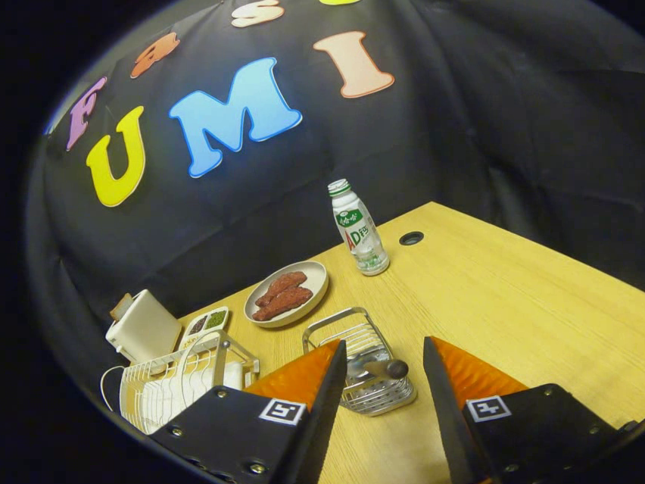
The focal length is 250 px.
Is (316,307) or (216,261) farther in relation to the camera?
(216,261)

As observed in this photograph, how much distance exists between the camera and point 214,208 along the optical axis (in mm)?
647

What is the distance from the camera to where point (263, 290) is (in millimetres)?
568

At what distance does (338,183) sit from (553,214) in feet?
1.758

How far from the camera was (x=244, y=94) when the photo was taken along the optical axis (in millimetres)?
561

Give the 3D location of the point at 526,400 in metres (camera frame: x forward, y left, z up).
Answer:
(0.046, -0.064, -0.065)

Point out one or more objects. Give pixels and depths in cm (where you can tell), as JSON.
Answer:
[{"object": "spoon", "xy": [386, 371]}, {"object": "small wire basket", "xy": [337, 327]}, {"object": "wooden table", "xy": [517, 303], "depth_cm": 21.0}, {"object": "white plate", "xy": [163, 400]}, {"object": "plastic bottle", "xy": [358, 229], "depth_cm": 40.5}, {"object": "white wire dish rack", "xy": [210, 347]}]

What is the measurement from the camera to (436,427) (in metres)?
0.141

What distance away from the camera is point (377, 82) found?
0.569m

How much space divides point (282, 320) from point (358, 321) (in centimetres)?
13.9

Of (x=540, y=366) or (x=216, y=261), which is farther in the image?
(x=216, y=261)

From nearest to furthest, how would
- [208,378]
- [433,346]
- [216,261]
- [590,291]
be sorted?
1. [433,346]
2. [590,291]
3. [208,378]
4. [216,261]

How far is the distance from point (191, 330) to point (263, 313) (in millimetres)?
275

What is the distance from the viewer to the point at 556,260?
0.712 ft

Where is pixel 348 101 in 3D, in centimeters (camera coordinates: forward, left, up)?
(58.7, -4.4, 44.8)

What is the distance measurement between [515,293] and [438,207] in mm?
375

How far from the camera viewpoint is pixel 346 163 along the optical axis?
0.644 m

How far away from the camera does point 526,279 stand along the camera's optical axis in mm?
228
